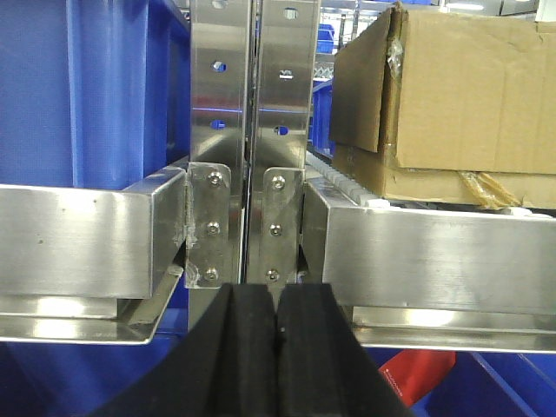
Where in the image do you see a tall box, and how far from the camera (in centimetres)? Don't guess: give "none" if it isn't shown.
(469, 88), 42.0 centimetres
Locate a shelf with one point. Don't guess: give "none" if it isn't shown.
(78, 241)
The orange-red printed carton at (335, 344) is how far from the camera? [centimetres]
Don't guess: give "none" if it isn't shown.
none
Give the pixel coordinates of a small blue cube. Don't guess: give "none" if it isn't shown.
none
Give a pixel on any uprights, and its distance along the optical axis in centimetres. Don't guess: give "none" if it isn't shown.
(252, 104), 37.6 centimetres
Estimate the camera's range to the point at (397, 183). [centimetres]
Around 35.8 centimetres
